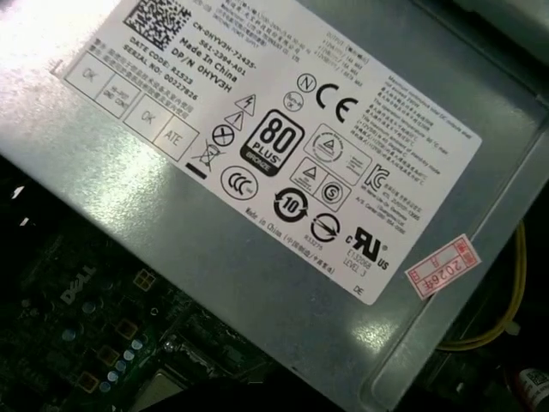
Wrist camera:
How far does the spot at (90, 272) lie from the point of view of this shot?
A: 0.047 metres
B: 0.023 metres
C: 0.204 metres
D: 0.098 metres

C

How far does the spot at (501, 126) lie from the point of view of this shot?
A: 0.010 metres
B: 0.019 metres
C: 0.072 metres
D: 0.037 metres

C

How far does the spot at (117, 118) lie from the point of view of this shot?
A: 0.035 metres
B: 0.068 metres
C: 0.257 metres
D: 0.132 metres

B

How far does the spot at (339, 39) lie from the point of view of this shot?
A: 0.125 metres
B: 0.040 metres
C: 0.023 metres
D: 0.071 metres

D

